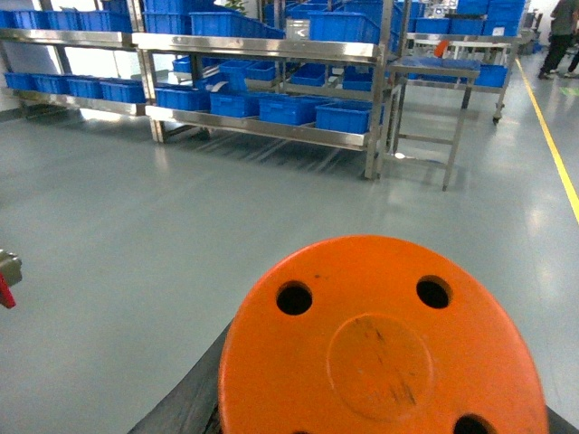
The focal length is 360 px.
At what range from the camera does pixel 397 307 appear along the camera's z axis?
82mm

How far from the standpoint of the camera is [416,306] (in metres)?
0.082

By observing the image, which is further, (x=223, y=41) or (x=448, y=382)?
(x=223, y=41)

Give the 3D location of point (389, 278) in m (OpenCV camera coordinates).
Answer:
(0.022, 0.013, 0.087)

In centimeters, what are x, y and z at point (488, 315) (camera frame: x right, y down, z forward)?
(4.3, 2.0, 8.1)

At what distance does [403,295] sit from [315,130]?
248.2 centimetres

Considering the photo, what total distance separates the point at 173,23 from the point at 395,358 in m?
3.016

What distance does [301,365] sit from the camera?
0.075 meters

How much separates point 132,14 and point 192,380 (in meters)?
3.322

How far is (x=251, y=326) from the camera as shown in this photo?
0.264 ft

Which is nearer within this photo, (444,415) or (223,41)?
(444,415)

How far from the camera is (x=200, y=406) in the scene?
0.254 ft

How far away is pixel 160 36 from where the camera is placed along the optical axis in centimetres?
262.1

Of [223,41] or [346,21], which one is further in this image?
[223,41]

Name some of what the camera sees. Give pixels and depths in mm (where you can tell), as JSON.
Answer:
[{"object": "orange cap", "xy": [381, 353], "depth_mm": 75}, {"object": "grey floor", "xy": [136, 227]}]

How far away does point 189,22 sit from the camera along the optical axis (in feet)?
8.455

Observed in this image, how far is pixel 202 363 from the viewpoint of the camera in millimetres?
87
